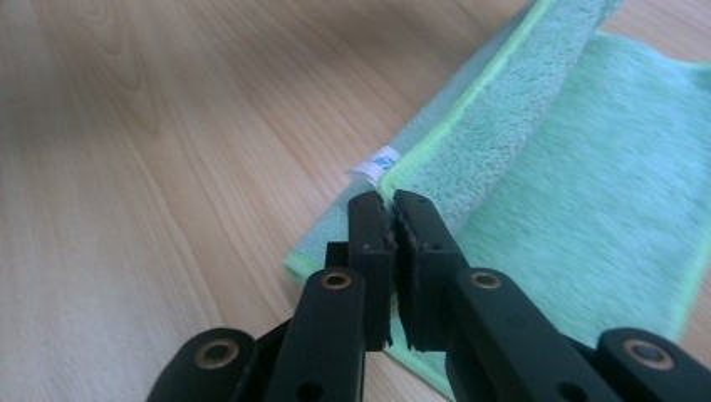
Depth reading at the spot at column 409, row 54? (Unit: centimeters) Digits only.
23.3
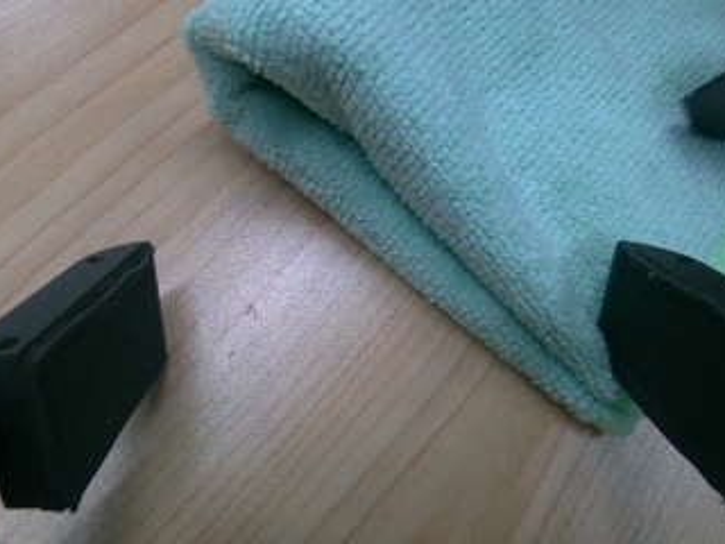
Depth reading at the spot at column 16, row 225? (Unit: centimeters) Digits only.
10.3
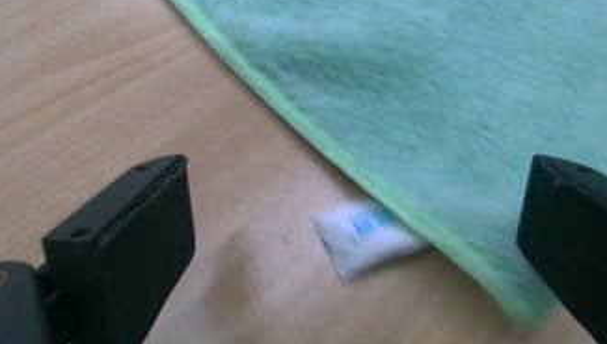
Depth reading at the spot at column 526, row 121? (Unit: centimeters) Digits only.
13.1
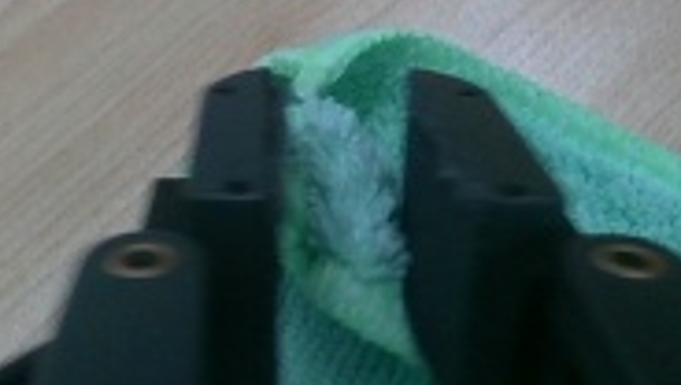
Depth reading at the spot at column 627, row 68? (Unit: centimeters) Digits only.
14.6
